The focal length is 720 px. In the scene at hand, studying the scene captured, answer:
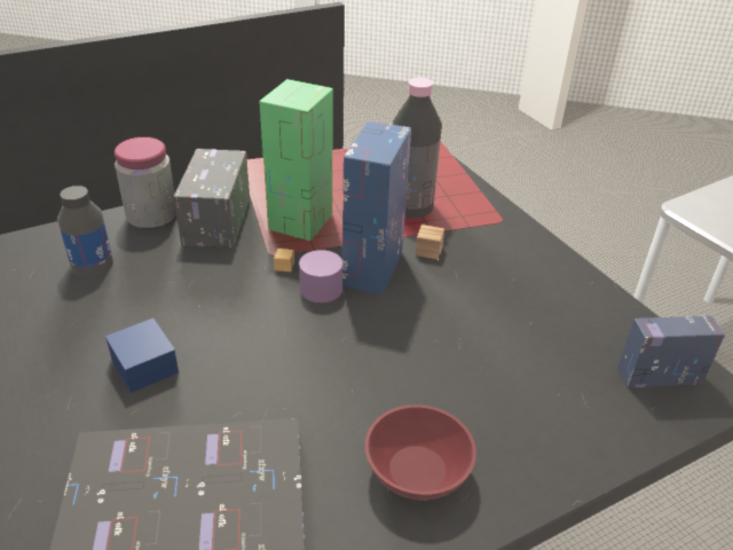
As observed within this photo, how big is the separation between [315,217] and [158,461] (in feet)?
1.326

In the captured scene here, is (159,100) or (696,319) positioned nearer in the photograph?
(696,319)

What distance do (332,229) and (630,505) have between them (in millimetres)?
1110

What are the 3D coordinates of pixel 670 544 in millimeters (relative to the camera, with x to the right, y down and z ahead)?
(664, 589, 1575)

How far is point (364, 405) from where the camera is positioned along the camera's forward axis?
0.727 m

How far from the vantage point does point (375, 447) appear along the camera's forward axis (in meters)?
0.661

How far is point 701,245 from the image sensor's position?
2.480 metres

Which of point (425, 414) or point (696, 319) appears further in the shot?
point (696, 319)

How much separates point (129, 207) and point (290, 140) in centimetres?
24.1

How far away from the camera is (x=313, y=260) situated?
84.8 centimetres

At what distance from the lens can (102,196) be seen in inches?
52.32

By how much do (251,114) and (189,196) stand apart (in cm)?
54.0

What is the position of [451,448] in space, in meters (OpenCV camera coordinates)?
(0.079, 0.162, 0.671)

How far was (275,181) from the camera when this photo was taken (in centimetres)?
91.2

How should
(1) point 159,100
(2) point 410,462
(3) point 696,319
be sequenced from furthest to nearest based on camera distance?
1. (1) point 159,100
2. (3) point 696,319
3. (2) point 410,462

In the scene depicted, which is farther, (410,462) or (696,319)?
(696,319)

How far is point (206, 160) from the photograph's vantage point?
3.143 feet

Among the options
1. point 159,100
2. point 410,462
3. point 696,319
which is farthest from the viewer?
point 159,100

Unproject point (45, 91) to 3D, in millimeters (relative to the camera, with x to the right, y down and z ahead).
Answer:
(-528, -302, 1176)

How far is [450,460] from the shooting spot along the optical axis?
667mm

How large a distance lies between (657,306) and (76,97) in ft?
5.767

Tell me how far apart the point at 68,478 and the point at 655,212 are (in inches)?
96.14

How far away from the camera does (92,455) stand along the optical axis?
64.3 centimetres
